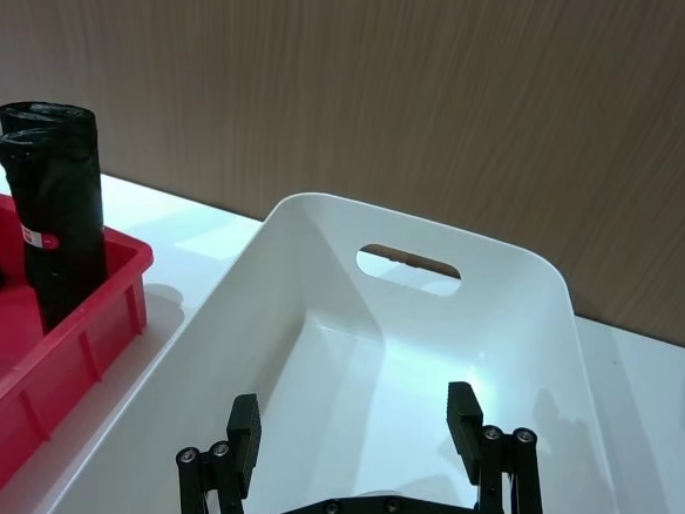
- whats closer to the camera the surface at column 351, row 471 or the surface at column 114, row 122
- the surface at column 351, row 471
- whats closer to the camera the surface at column 170, row 499 or the surface at column 131, row 11
- the surface at column 170, row 499
- whats closer to the camera the surface at column 119, row 72 or the surface at column 402, row 51
- the surface at column 402, row 51
- I need to know: is the surface at column 598, row 371 over 700 mm from the camera?
- no
